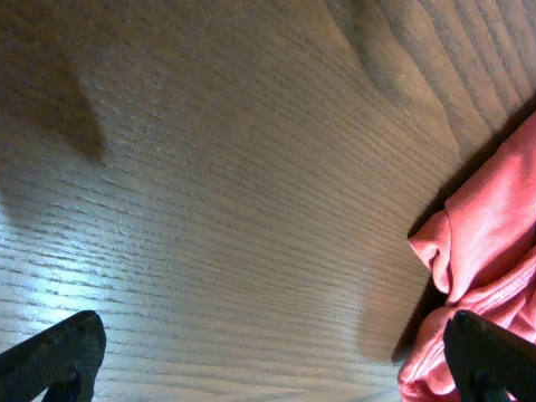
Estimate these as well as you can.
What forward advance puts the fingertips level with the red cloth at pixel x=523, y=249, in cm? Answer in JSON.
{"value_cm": 11.6}
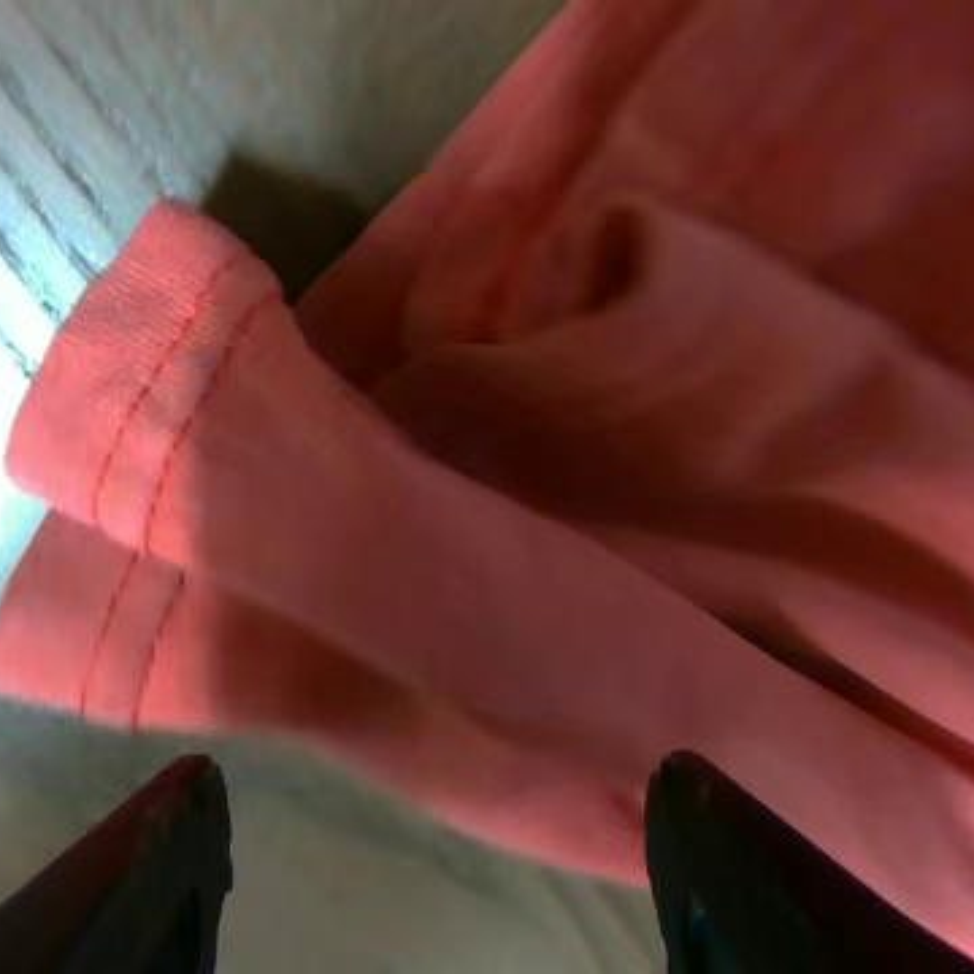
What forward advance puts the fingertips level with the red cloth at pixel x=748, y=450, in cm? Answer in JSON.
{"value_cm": 5.0}
